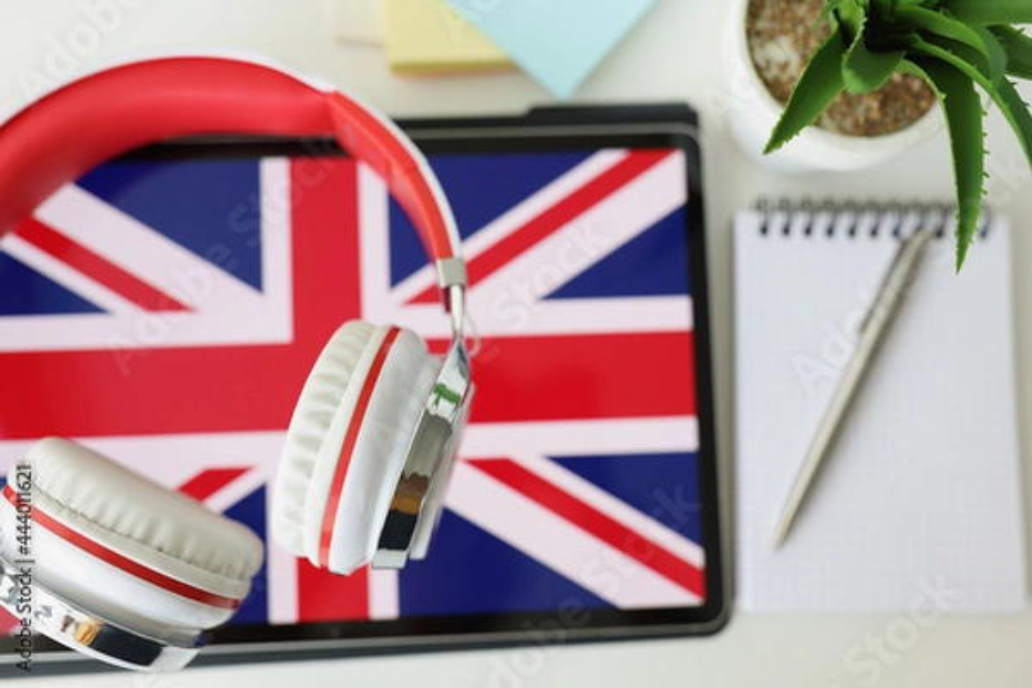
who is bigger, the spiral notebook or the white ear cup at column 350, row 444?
the spiral notebook
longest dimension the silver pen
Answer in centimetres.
about 13.8cm
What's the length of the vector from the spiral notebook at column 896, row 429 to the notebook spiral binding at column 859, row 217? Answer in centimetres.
about 8.5cm
